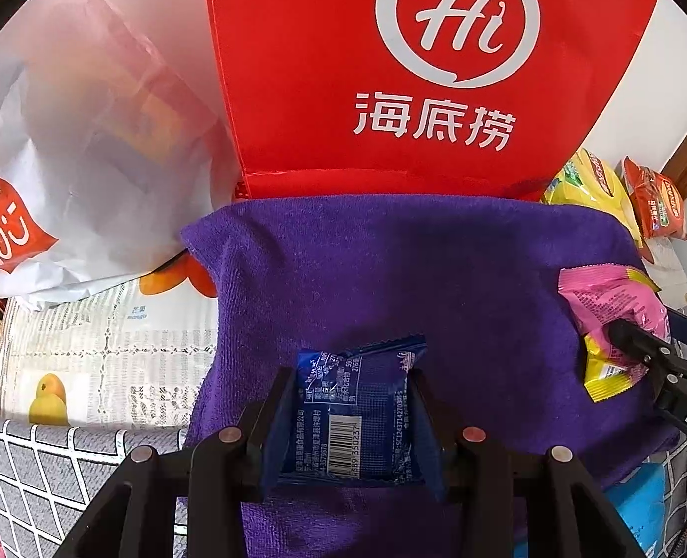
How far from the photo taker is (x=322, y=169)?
17.7 centimetres

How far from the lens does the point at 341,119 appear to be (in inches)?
5.79

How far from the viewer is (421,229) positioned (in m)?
0.195

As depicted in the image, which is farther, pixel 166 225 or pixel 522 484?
pixel 166 225

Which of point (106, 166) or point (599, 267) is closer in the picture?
point (106, 166)

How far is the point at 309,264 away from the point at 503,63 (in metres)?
0.161

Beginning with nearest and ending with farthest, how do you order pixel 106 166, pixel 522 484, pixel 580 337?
1. pixel 522 484
2. pixel 106 166
3. pixel 580 337

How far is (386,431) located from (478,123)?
0.539 ft

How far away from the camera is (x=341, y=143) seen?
0.161m

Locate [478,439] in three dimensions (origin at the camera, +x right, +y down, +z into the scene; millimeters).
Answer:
(36, 42, 67)

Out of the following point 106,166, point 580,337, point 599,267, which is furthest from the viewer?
point 580,337

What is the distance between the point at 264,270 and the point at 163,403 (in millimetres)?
99

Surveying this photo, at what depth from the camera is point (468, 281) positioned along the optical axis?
19.3 cm

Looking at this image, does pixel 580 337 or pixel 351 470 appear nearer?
pixel 351 470

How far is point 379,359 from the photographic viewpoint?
0.109 meters

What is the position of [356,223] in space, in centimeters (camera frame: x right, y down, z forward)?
(0.8, -3.4, 18.7)

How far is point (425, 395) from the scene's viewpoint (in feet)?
0.295

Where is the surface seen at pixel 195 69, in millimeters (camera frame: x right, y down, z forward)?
(-96, -138, 148)

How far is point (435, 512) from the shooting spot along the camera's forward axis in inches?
4.54

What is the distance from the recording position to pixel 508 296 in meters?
0.189

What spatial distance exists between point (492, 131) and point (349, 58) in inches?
3.68

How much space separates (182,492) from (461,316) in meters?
0.172

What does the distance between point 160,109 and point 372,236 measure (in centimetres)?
15.0
